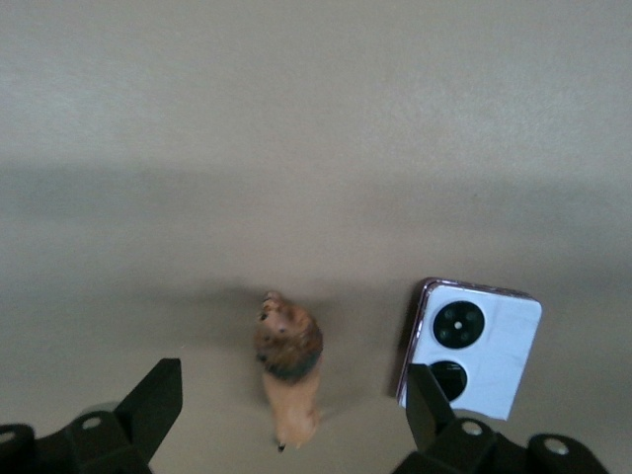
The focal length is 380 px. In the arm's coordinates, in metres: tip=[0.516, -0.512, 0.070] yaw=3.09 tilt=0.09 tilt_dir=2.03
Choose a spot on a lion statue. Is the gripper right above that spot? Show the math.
Lion statue: at (289, 366)
Spot straight below the gripper: (295, 364)
Offset right in the image: about -0.003 m
Offset up in the image: about -0.001 m
Image right, in the arm's axes = (cos(yaw), sin(yaw)) = (cos(3.09), sin(3.09)) = (-0.999, 0.052)
Image up, in the arm's axes = (-sin(yaw), cos(yaw)) = (-0.052, -0.999)
Move = offset right * image right + offset up * image up = -0.003 * (-0.999, 0.052) + (-0.001) * (-0.052, -0.999) = (0.003, 0.001) m
New position = tip + move = (0.516, -0.512) + (0.003, 0.001) = (0.519, -0.511) m
Distance to move = sqrt(0.003^2 + 0.001^2) = 0.003 m
Lined up (within 0.02 m)? 0.003 < 0.02, so yes
